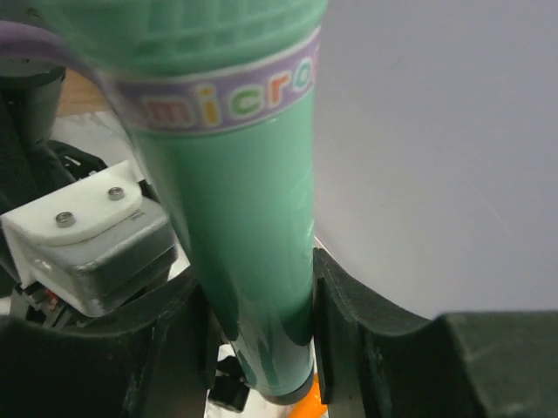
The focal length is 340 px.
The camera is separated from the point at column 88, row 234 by 4.3 inches.
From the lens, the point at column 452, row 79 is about 16.9 inches away.
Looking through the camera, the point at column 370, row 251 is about 25.1 inches away.
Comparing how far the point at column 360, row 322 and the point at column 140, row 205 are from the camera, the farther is the point at column 140, row 205.
